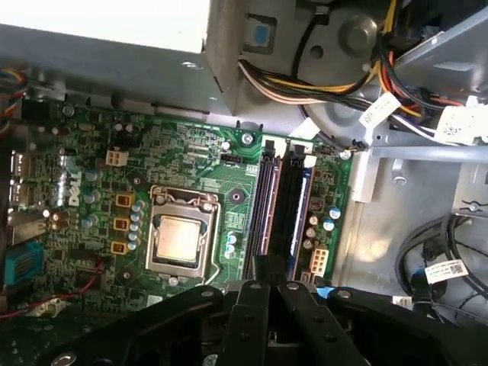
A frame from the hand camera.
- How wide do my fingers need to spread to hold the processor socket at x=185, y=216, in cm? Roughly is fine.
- 5 centimeters.
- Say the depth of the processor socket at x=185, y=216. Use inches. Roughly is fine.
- 9 inches.
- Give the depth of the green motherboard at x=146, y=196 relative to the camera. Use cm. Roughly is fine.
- 23 centimeters.
